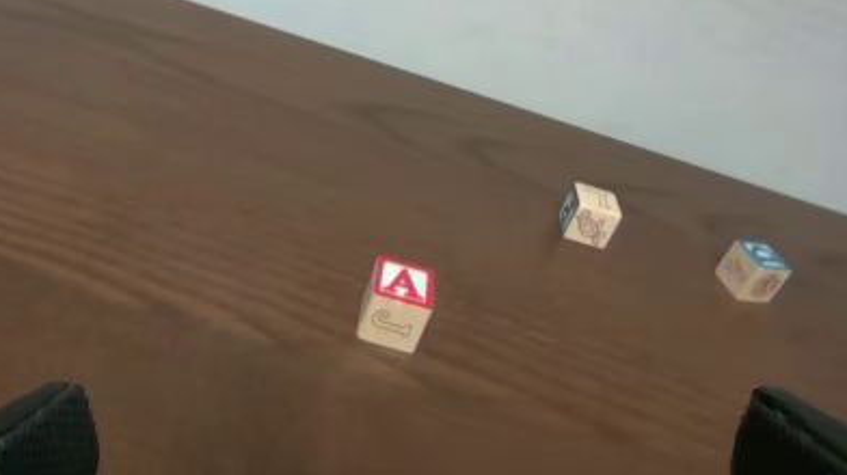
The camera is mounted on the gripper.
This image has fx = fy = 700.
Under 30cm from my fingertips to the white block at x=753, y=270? No
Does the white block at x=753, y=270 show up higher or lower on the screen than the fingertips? Higher
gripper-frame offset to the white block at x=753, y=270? Right: 22.7cm; down: 18.9cm; forward: 31.8cm
